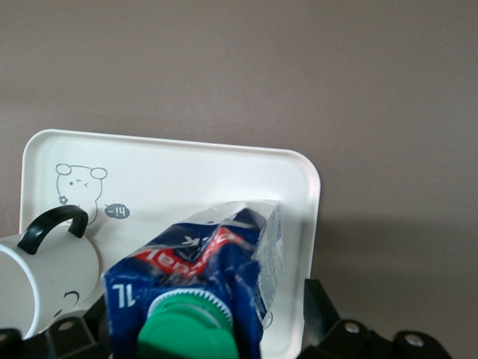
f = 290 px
Reading the picture as a north-up map, is the black loop handle further north than the cup? yes
If the gripper must move toward the cup, should it shift right or left in this view? left
Starting from the middle of the photo, should the arm slide right or left to touch the black loop handle? left
Counting pixel columns from the left edge, does the black loop handle come after the middle column? no
